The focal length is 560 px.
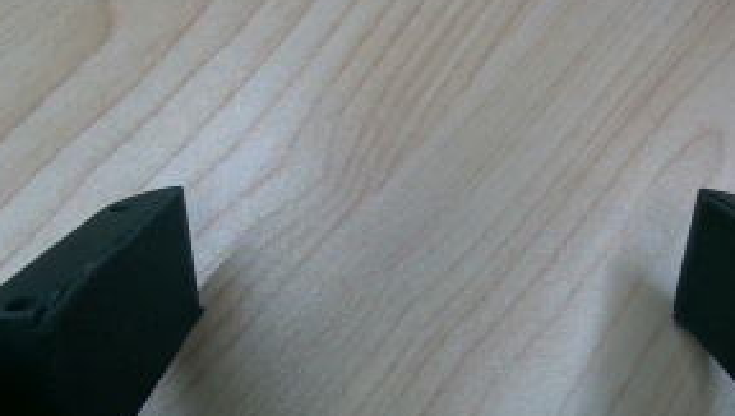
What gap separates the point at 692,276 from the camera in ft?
0.281

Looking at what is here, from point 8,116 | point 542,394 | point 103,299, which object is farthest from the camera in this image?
point 8,116

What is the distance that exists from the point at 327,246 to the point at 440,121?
0.036 metres

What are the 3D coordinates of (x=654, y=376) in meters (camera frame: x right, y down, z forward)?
(0.049, 0.029, 0.092)

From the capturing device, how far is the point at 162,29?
0.130 metres

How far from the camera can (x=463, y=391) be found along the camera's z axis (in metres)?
0.093

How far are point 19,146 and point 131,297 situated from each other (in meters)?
0.065

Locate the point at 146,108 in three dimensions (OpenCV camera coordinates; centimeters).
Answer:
(-4.7, -2.1, 12.0)

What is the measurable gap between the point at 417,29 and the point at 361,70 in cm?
1.7

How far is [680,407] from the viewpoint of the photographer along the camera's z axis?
90mm

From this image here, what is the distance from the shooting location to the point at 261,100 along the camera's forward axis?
0.120 metres

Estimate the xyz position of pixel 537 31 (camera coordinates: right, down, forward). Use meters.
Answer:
(0.039, -0.041, 0.126)

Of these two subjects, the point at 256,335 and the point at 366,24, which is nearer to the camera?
the point at 256,335

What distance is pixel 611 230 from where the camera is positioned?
104mm

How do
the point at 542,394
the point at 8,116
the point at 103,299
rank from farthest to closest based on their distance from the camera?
the point at 8,116
the point at 542,394
the point at 103,299

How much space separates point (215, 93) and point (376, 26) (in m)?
0.039

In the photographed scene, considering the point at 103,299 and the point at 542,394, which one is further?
the point at 542,394

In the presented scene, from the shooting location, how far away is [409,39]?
0.413ft

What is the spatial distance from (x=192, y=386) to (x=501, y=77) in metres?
0.087

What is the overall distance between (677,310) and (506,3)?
78mm

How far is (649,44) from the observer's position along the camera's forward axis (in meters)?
0.123

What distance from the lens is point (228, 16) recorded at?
13.1cm

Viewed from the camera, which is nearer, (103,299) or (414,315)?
(103,299)
